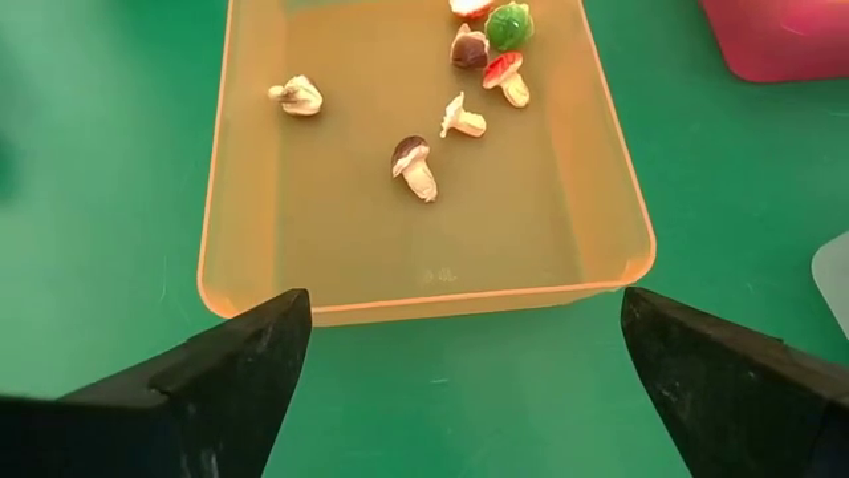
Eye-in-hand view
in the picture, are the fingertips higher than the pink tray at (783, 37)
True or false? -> false
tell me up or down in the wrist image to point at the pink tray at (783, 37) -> up
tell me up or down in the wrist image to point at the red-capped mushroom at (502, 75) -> up
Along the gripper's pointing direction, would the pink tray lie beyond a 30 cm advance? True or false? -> false
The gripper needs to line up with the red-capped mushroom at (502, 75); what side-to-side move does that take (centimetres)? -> 3.9 cm right
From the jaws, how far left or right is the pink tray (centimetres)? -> 19.7 cm right
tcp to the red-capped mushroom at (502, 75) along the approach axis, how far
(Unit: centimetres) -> 19.2 cm
